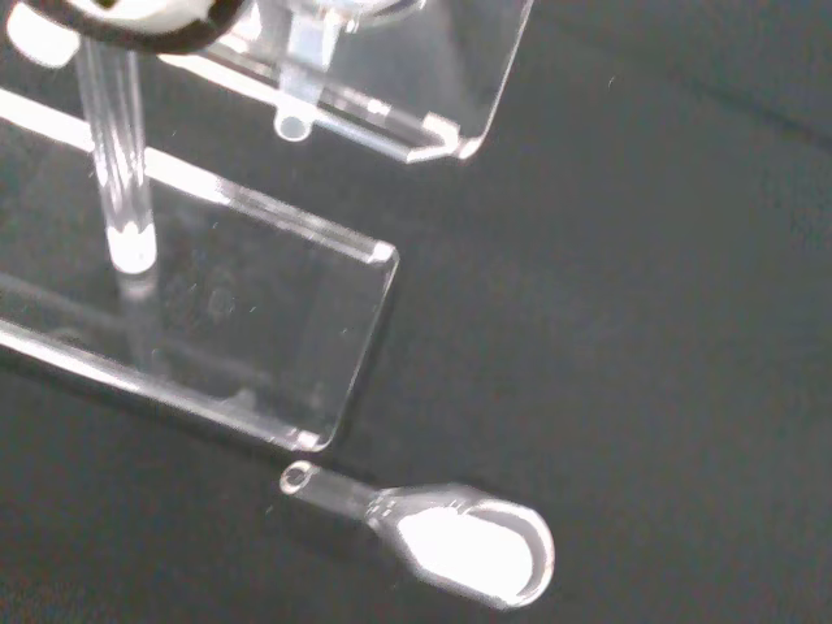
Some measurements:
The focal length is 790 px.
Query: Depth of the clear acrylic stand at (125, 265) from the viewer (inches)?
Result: 12.6 inches.
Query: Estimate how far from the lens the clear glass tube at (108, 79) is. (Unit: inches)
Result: 9.0 inches.
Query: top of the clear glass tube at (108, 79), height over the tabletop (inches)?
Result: 4.8 inches.
